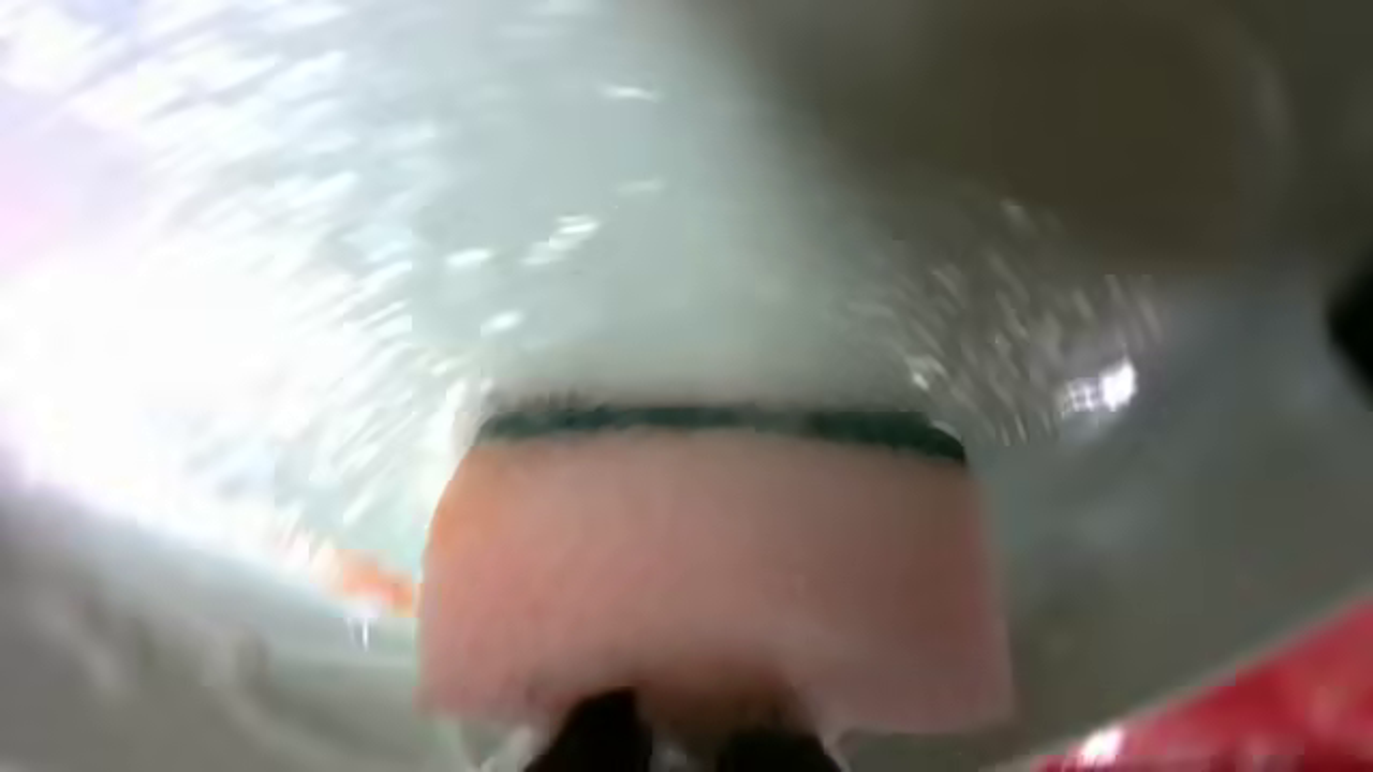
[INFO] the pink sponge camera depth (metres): 0.08
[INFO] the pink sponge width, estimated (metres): 0.03
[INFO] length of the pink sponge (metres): 0.07
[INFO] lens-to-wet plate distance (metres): 0.07
